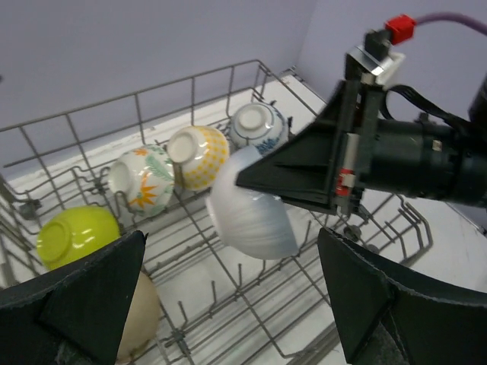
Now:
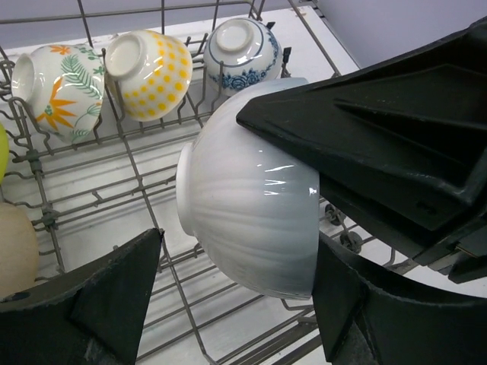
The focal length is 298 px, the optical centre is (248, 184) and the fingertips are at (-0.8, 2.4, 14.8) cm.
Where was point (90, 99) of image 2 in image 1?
[165, 182]
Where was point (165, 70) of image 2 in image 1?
[212, 152]
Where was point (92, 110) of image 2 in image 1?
[167, 189]
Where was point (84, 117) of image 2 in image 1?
[162, 195]
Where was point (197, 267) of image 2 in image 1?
[260, 292]
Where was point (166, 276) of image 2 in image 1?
[240, 303]
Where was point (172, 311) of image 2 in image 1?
[250, 330]
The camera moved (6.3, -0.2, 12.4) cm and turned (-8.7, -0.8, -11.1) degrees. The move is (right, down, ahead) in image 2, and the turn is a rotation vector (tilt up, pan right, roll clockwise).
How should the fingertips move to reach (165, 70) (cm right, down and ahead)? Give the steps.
In image 1: (212, 152)
Lens distortion: small
With the camera's turn undone = (212, 152) rotated by (8.7, 0.8, 11.1) degrees = (227, 99)
Disparity in x = 227 - 165 = 62 px
Pixels from centre = 227 - 248 = -21 px
Depth = (focal length * move right - pixels from centre * move ahead) / disparity = (298 * 6.3 - (-21) * 12.4) / 62 = (1877.4 - (-260.4)) / 62 = 2137.8 / 62 = 34.5 cm
Right of the camera: about -9.7 cm
Down from the camera: about -13.4 cm
Offset = (right, down, depth) - fingertips = (-9.7, -13.4, 34.5) - (-0.8, 2.4, 14.8) = (-8.9, -15.8, 19.7) cm
Between the fingers? no
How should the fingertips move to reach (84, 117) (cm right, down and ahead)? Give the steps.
In image 1: (162, 195)
Lens distortion: small
With the camera's turn undone = (162, 195) rotated by (8.7, 0.8, 11.1) degrees = (170, 133)
Disparity in x = 170 - 84 = 86 px
Pixels from centre = 170 - 248 = -78 px
Depth = (focal length * move right - pixels from centre * move ahead) / disparity = (298 * 6.3 - (-78) * 12.4) / 86 = (1877.4 - (-967.2)) / 86 = 2844.6 / 86 = 33.1 cm
Right of the camera: about -18.4 cm
Down from the camera: about -7.6 cm
Offset = (right, down, depth) - fingertips = (-18.4, -7.6, 33.1) - (-0.8, 2.4, 14.8) = (-17.6, -10.0, 18.3) cm
Between the fingers? no
